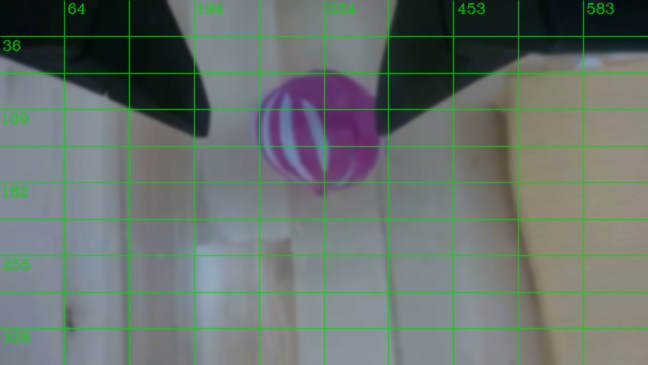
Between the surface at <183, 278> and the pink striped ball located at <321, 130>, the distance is 98 mm.
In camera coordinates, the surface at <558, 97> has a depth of 150 mm.
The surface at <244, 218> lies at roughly 156 mm from the camera.
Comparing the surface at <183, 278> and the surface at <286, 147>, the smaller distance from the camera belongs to the surface at <286, 147>.
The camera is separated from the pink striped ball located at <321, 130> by 111 mm.
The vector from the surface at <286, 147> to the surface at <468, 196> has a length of 99 mm.
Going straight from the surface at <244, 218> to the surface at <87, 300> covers 80 mm.
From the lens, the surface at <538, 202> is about 149 mm away.
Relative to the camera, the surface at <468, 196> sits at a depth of 162 mm.
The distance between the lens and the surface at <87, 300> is 149 mm.
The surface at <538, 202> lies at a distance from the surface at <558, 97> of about 50 mm.
